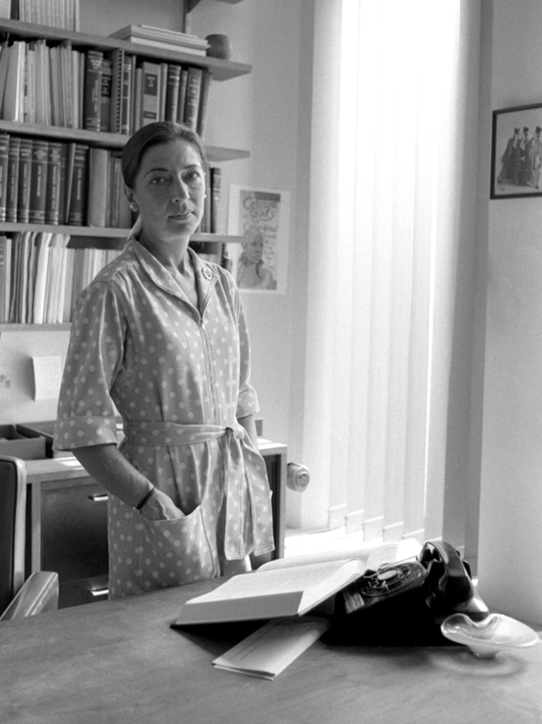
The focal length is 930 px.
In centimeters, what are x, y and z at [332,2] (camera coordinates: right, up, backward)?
(26, 151, -392)

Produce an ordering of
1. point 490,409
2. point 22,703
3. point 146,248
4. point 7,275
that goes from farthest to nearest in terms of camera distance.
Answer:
point 490,409
point 7,275
point 146,248
point 22,703

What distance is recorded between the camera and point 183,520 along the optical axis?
1.82m

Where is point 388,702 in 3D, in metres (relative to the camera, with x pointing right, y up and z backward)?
(0.15, -0.43, -1.18)

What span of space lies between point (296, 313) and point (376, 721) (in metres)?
3.01

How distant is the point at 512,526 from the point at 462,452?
485 millimetres

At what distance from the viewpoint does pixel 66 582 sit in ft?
9.10

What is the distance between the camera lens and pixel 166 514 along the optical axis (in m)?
1.80

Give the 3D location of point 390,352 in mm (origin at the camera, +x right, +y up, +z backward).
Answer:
(500, 39, -3893)

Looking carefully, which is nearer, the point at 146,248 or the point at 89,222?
the point at 146,248

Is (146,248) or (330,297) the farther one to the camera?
(330,297)

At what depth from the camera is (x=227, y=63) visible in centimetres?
340

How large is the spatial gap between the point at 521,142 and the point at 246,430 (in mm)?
1936

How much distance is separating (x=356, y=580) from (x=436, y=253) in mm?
2534

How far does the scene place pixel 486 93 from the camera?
12.7 ft

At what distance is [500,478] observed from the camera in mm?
3568

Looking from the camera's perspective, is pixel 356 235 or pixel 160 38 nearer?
pixel 160 38

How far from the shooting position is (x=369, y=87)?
388cm

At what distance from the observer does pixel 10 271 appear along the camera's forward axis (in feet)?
9.97

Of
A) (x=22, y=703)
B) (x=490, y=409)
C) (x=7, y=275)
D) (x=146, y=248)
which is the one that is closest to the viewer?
(x=22, y=703)

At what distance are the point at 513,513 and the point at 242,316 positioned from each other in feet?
6.14

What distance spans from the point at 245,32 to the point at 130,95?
85cm

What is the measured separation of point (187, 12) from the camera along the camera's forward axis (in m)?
3.62
